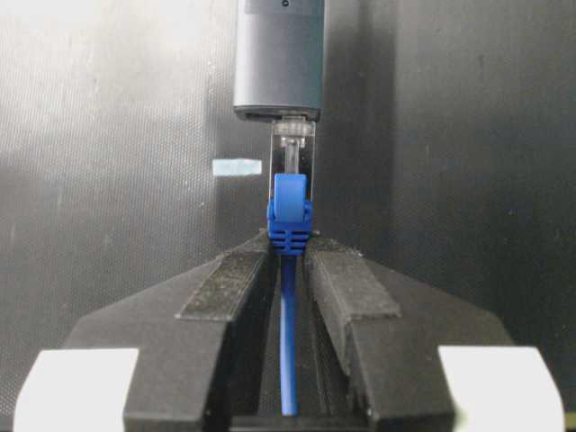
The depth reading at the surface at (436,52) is 23.3 cm.
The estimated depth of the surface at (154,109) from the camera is 23.0 cm.
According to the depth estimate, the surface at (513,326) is 21.0 cm from the camera.
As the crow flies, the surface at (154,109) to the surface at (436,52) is 11.4 cm.
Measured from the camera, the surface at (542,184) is 22.0 cm away.
